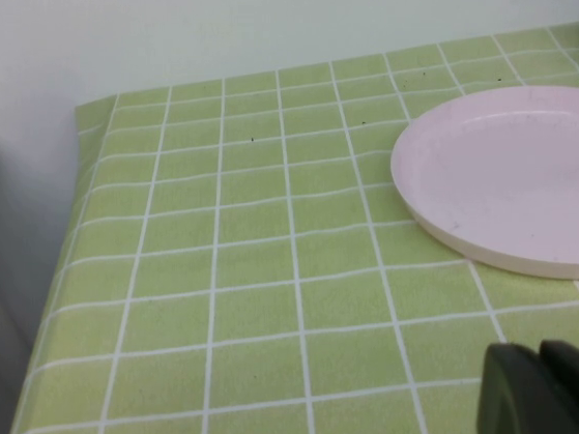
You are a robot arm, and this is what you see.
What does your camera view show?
It shows a pale pink plate on a green surface with a white grid pattern, with a dark part, likely my gripper, at the lower right.

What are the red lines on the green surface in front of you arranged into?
The lines are white, and they form a grid.

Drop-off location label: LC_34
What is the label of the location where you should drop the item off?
LC_34

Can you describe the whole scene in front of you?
I see a green surface crossed by a grid of white lines, with a round, pale pink plate on the right side. The plate looks empty as far as I can see, and it runs out of view on the right. A dark part, probably my gripper, shows in the lower right corner.

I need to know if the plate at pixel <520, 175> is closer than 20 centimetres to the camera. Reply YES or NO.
NO

